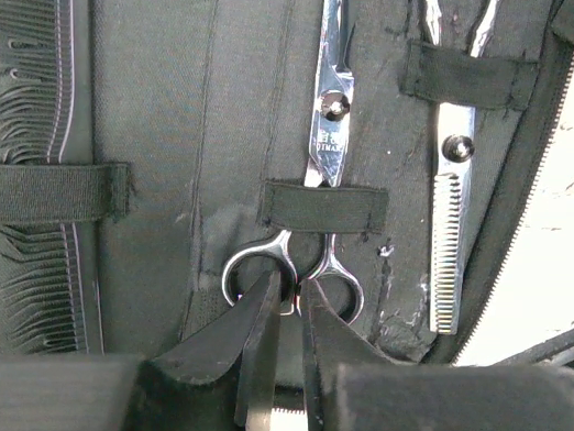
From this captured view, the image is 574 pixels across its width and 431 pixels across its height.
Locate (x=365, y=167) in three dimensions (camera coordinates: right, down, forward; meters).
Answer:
(0.026, -0.016, 0.142)

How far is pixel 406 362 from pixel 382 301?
25 mm

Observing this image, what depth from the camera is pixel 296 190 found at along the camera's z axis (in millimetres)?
141

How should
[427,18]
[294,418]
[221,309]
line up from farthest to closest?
[294,418], [221,309], [427,18]

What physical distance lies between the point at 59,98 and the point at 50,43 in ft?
0.047

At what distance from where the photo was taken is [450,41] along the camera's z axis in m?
0.129

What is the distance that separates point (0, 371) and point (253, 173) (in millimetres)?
114

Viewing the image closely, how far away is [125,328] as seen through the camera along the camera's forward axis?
15.2 cm

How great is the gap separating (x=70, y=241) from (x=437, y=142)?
11.9cm

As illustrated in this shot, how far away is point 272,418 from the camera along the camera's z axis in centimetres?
18.3

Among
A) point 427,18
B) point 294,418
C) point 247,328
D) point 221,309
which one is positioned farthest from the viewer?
point 294,418

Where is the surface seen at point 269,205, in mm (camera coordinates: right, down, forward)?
(-6, -3, 143)

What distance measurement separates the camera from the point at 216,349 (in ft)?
0.273

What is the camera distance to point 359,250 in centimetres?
15.1

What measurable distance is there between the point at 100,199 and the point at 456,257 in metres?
0.118

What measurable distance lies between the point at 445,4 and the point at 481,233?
75 millimetres

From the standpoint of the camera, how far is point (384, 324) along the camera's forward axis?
0.162 metres

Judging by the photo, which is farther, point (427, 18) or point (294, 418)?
point (294, 418)

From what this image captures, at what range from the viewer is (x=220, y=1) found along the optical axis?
0.128m

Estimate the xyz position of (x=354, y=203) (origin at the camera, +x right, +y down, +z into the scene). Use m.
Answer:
(0.023, -0.004, 0.144)

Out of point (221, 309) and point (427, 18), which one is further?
point (221, 309)

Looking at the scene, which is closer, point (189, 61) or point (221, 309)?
point (189, 61)

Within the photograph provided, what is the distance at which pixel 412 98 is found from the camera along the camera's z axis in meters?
0.134
